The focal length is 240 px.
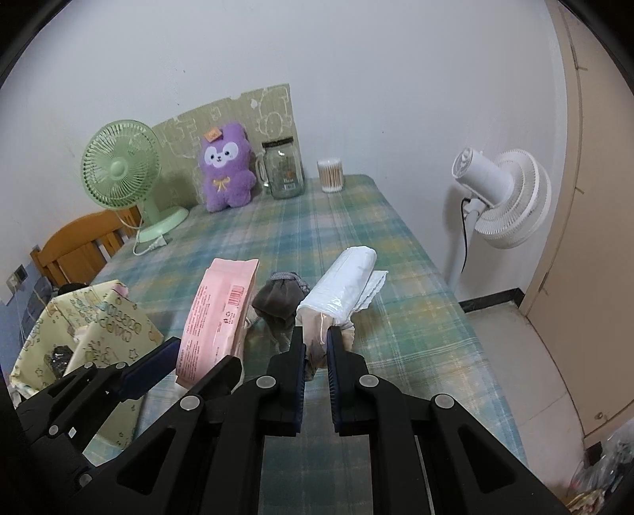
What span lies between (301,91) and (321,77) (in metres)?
0.063

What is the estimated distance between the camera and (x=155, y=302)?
318 mm

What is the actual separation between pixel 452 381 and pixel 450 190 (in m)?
0.679

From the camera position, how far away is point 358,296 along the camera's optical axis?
0.460 feet

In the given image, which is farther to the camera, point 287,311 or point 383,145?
point 383,145

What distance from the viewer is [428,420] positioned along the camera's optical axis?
62 millimetres

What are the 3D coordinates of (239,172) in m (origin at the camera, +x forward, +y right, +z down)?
(0.527, -0.180, -0.240)

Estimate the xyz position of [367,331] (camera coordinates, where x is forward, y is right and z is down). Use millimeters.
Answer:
(230, 51, 57)

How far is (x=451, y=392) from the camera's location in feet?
0.529

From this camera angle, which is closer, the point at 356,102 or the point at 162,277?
the point at 162,277

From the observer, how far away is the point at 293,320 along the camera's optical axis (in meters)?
0.240

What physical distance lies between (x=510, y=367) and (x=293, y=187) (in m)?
1.118

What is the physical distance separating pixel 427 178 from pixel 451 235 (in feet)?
0.804

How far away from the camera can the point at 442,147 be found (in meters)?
0.574

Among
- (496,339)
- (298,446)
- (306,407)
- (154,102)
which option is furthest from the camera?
(496,339)

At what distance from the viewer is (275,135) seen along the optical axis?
1.835ft

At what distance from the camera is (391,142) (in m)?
0.574

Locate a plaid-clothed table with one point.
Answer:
(346, 242)
